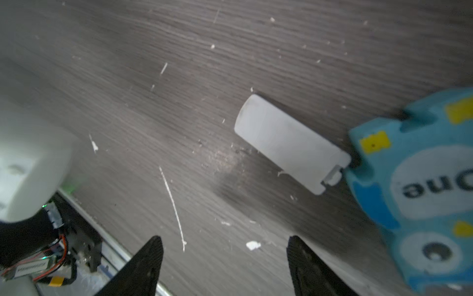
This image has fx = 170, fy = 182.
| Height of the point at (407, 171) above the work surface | 1.7 cm |
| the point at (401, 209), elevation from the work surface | 1.7 cm |
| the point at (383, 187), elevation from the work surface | 1.7 cm |
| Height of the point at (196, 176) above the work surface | 0.0 cm |
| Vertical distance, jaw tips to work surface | 3.0 cm |
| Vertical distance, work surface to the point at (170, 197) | 0.0 cm |
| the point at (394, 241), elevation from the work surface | 1.7 cm |
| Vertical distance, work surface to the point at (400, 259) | 1.7 cm |
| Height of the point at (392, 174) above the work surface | 1.7 cm |
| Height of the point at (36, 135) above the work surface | 7.1 cm |
